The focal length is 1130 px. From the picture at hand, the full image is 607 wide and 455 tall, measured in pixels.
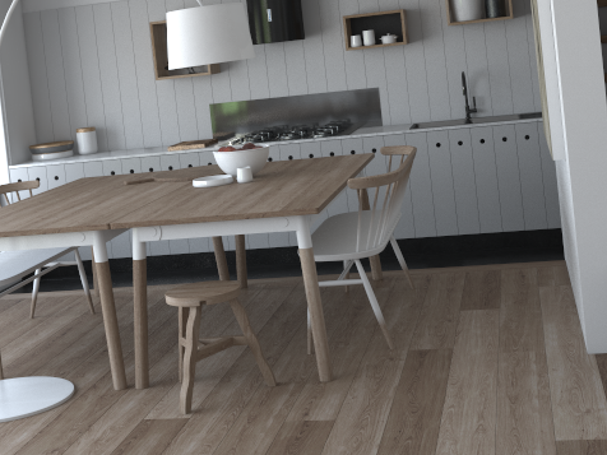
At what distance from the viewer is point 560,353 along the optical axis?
5001 millimetres

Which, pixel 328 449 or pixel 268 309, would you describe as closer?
pixel 328 449

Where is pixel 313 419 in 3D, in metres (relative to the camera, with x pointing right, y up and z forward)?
(0.04, -0.73, 4.47)

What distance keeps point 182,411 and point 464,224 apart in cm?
384

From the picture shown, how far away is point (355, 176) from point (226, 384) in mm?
1407

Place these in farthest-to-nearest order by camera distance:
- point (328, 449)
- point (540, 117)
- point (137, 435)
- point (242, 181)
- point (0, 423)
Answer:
point (540, 117), point (242, 181), point (0, 423), point (137, 435), point (328, 449)

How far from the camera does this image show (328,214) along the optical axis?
8.24 metres

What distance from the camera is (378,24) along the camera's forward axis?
8.48m

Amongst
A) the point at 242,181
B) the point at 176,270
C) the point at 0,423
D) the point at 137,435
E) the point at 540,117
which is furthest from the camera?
the point at 176,270

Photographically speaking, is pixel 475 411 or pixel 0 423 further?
pixel 0 423

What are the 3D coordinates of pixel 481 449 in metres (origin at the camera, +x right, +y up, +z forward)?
(0.61, -0.75, 4.01)

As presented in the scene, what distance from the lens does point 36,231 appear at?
5.02 meters

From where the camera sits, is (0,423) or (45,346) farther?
(45,346)

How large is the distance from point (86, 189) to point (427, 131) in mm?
2684

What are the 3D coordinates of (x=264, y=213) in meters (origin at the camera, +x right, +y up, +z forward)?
(-0.17, 0.06, 4.82)

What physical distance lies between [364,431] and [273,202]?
1.23m

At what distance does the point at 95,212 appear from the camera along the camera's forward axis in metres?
5.39

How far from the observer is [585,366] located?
4796mm

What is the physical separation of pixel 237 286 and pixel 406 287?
6.24ft

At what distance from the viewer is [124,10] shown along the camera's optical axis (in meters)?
8.82

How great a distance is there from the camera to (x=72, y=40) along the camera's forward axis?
29.3 ft

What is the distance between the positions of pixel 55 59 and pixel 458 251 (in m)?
3.58

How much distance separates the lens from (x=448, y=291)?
250 inches
